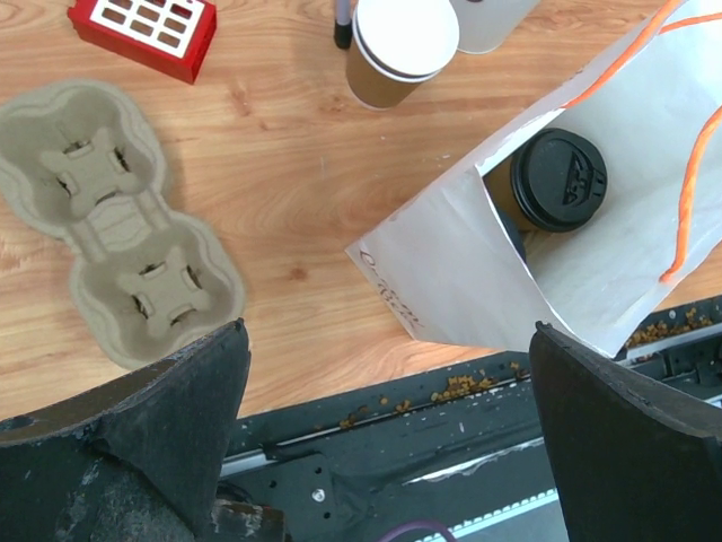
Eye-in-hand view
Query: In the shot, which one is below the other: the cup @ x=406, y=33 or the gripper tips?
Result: In the shot, the gripper tips are below the cup @ x=406, y=33.
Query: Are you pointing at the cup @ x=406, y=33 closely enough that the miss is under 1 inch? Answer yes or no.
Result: no
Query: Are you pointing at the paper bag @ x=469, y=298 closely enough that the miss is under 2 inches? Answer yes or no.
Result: no
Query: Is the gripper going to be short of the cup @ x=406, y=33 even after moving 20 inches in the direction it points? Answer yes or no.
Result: no
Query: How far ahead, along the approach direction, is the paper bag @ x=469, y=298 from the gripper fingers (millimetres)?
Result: Around 96 millimetres to go.
